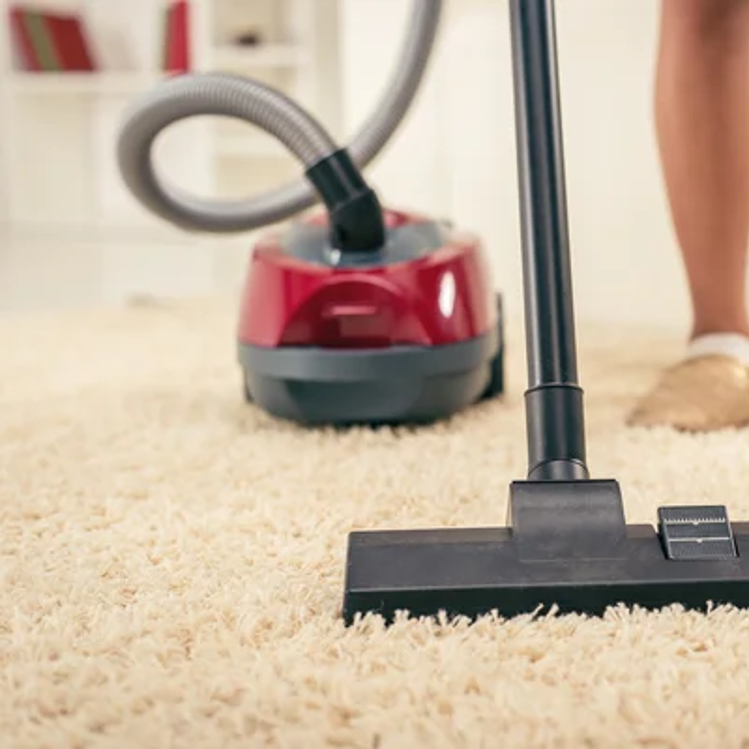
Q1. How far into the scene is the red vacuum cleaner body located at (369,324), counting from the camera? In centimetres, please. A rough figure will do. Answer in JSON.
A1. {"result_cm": 175}

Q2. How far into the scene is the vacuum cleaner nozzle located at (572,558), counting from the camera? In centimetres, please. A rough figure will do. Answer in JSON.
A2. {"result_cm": 130}

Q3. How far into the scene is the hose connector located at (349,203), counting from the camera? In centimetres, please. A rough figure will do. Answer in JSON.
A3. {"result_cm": 174}

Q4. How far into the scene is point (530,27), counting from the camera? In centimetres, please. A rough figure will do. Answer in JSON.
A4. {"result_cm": 140}

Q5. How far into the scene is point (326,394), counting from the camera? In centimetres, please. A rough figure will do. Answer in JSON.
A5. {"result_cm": 176}

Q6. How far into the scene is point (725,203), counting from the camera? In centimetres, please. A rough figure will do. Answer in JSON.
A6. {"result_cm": 191}

